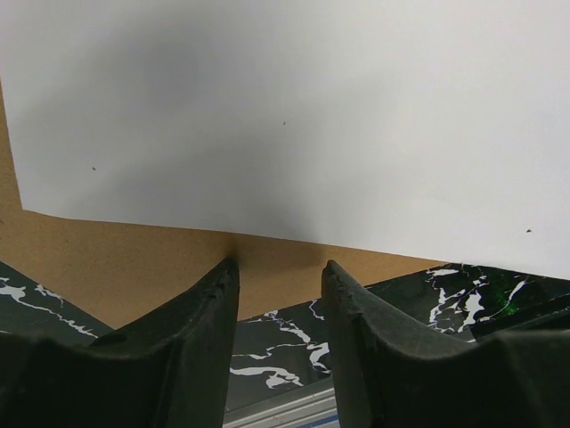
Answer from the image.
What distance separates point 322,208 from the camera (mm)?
135
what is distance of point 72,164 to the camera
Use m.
0.108
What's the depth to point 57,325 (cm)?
16.7
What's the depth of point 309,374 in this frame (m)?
0.252
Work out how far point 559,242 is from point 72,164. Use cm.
19.5
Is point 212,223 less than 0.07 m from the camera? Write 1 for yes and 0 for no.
0
